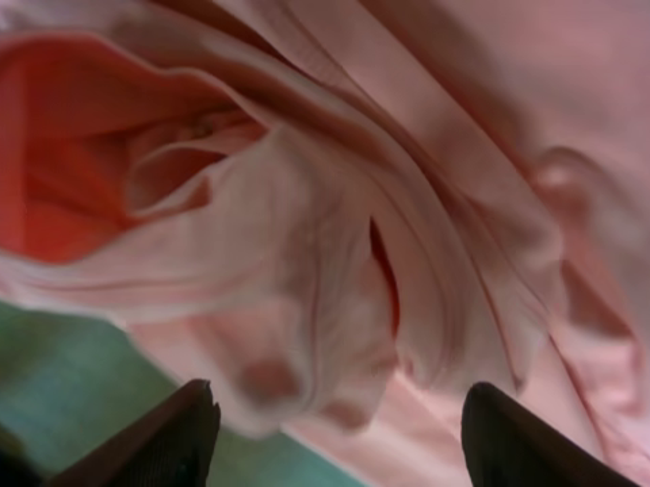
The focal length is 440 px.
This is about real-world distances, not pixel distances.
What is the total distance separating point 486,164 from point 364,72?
4.0cm

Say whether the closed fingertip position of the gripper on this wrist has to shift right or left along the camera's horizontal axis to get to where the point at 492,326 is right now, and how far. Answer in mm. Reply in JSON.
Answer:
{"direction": "right", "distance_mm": 41}

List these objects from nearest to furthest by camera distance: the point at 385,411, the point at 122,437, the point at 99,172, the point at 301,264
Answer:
the point at 122,437 < the point at 301,264 < the point at 99,172 < the point at 385,411

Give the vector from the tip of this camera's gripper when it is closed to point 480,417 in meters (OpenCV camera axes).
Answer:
(0.027, -0.001, -0.011)

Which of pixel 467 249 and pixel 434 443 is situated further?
pixel 434 443

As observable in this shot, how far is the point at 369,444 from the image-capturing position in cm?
19.7

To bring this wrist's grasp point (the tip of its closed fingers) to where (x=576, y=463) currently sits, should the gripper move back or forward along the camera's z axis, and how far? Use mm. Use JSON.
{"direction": "back", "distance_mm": 36}

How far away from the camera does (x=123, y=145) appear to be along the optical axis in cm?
13.3

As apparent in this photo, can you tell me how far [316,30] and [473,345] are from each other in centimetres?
9.3

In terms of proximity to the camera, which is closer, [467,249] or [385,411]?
[467,249]

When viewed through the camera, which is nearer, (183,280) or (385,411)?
(183,280)

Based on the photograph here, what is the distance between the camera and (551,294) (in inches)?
4.58

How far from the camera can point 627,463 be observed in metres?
0.14

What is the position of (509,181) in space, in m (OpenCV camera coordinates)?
(0.048, -0.016, 0.113)

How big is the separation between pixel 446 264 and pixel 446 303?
1.0cm

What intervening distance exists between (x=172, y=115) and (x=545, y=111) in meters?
0.10

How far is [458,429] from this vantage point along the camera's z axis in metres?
0.17

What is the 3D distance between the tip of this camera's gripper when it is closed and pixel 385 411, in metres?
0.10

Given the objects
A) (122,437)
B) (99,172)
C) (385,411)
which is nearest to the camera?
(122,437)

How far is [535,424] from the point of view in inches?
2.77

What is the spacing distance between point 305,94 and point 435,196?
43mm

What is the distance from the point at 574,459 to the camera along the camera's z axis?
0.195ft

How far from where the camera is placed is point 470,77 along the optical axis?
4.64 inches

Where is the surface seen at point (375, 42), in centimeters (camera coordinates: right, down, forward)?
(1.3, -5.3, 11.4)

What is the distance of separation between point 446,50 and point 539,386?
0.10 metres

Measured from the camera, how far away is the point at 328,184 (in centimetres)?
10.7

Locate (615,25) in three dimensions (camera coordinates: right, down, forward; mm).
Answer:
(72, -54, 105)
